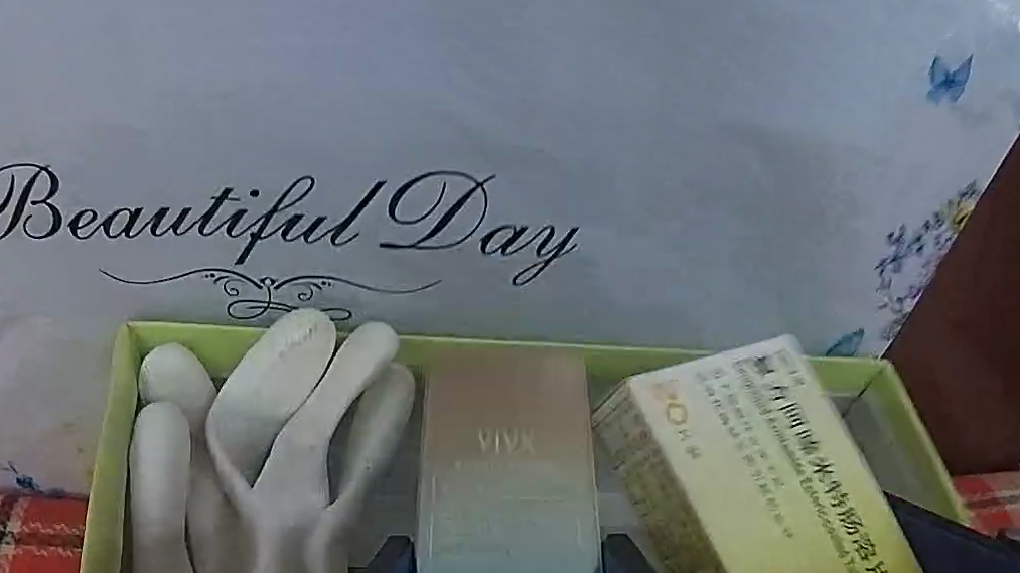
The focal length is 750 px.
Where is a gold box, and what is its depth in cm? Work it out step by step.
Location: (505, 545)
Edge pixels: (416, 550), (600, 553)
Size in pixels = sqrt((600 - 416)**2 + (553 - 550)**2) = 184 px
Physical size ~ 3.4 cm
Distance from the camera = focal length * physical size / size in pixels = 750 * 3.4 / 184 = 13.9 cm
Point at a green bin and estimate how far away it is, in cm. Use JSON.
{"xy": [102, 482], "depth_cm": 17.0}
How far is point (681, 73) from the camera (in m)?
0.180
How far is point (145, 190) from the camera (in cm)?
17.5
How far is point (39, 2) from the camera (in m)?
0.130
